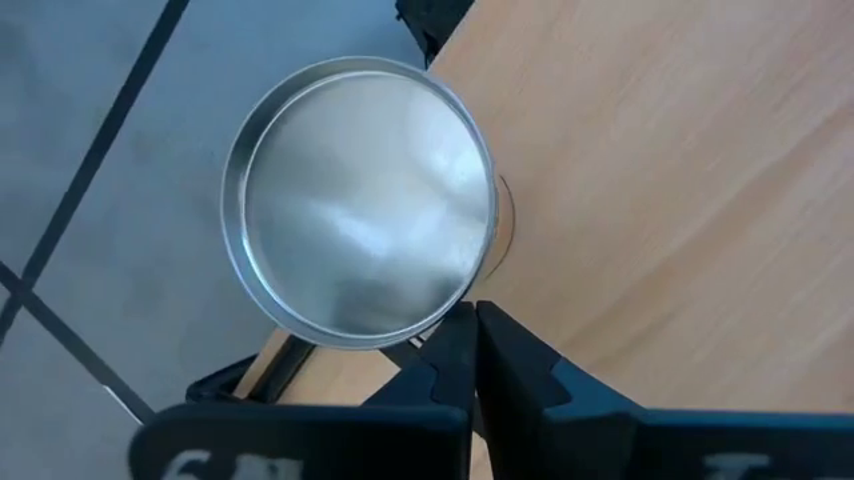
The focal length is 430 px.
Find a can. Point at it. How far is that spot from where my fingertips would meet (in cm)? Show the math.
Where the fingertips would meet: at (470, 319), depth ≈ 11.0 cm
Can: at (360, 202), depth ≈ 11.7 cm
Ahead = object depth - fingertip depth = 11.7 - 11.0 = 0.7 cm
Right of the fingertips ≈ -2.9 cm
Down from the fingertips ≈ -3.0 cm
Straight-line distance = sqrt(ahead^2 + right^2 + down^2) = sqrt(0.7^2 + (-2.9)^2 + (-3.0)^2) = 4.2 cm
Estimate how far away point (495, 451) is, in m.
0.083
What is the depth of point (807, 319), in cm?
16.1
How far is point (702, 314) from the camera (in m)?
0.169
